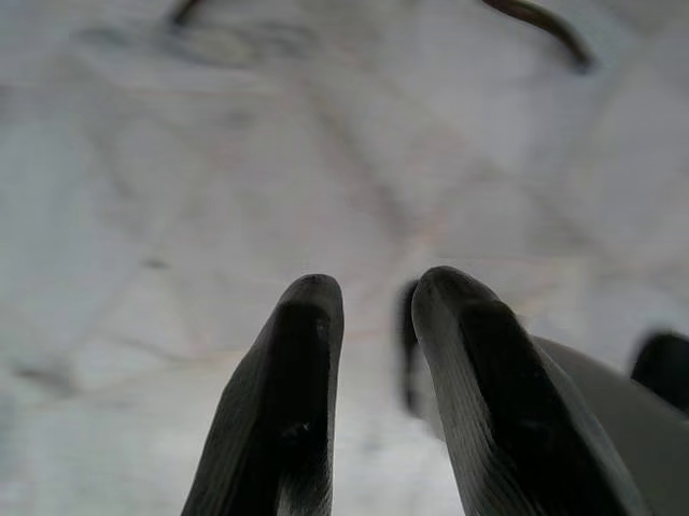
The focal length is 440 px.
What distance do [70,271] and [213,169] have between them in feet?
0.97

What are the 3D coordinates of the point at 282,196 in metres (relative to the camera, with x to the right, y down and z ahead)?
(-0.110, -0.100, 0.721)

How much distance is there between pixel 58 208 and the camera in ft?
2.41

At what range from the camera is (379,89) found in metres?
0.73

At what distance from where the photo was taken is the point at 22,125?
744 mm

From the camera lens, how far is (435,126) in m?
0.73

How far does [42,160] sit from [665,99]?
1.08 m

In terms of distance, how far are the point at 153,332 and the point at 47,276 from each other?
0.684ft

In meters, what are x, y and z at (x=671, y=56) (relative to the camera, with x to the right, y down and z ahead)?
(0.561, -0.351, 0.765)

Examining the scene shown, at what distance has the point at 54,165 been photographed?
2.424 feet

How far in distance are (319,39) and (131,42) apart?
0.32 meters

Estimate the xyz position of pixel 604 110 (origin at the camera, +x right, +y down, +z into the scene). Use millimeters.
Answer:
(441, -255, 757)

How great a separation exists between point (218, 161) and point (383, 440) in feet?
1.69

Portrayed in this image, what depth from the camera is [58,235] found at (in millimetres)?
734

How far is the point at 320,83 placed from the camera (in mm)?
731

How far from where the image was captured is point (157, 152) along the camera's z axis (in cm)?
73.2

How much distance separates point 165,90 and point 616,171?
2.559ft

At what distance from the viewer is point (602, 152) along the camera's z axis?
0.75 meters
